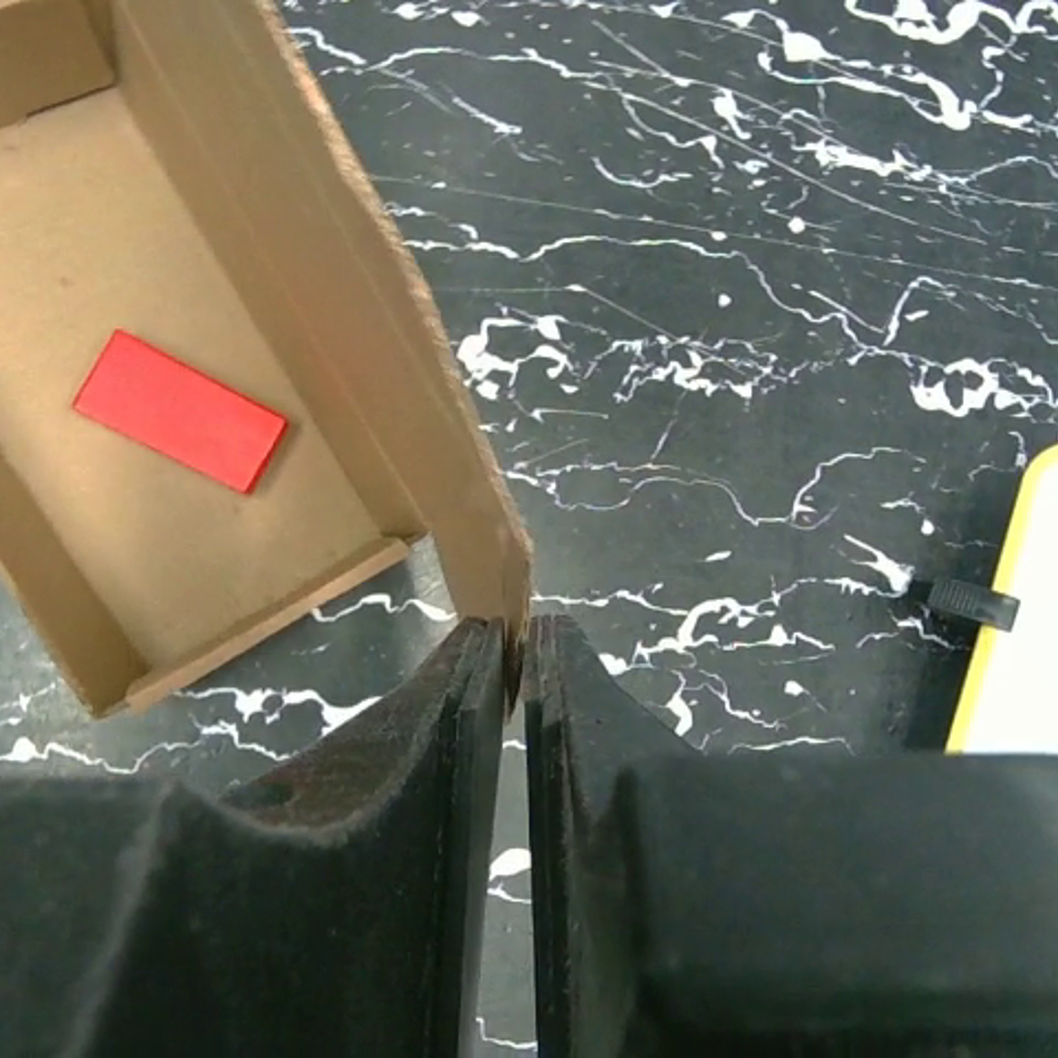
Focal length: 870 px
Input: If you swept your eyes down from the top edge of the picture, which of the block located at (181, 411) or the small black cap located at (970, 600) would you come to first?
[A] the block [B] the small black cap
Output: [A]
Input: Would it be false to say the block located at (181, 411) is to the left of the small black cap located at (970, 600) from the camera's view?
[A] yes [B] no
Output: [B]
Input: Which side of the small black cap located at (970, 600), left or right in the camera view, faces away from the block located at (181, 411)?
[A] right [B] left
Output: [A]
